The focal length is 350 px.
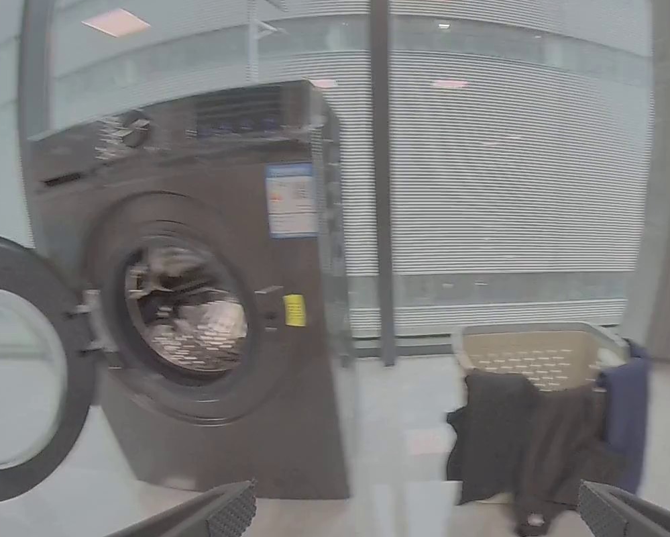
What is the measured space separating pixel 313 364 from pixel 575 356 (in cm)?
65.1

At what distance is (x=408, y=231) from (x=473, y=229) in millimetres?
256

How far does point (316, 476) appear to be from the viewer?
2.218ft

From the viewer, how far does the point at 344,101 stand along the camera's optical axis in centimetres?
118.7

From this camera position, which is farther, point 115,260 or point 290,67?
point 290,67

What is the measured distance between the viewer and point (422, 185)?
126.8 centimetres

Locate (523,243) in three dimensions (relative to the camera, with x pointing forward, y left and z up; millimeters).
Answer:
(1267, -746, 113)

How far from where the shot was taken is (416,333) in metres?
1.418

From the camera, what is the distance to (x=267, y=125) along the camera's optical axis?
0.504 m

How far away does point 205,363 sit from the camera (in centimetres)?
77.6

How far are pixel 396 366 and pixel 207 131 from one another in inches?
41.17

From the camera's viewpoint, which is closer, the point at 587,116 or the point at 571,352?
the point at 571,352

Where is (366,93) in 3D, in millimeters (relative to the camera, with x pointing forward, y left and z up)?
(1162, -91, 609)

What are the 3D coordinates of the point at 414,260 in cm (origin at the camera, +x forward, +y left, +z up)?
(134.7, -30.8, 3.3)

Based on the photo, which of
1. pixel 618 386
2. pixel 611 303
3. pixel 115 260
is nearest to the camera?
pixel 618 386

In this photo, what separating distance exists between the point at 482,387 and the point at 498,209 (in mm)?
925

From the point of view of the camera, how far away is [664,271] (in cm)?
92.2

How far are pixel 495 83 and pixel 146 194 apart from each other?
1.172 m

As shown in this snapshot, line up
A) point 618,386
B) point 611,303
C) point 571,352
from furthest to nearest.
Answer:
1. point 611,303
2. point 571,352
3. point 618,386

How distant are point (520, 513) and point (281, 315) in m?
0.624

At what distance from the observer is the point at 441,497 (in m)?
0.668

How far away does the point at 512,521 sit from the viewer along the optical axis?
555mm

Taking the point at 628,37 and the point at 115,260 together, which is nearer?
the point at 115,260
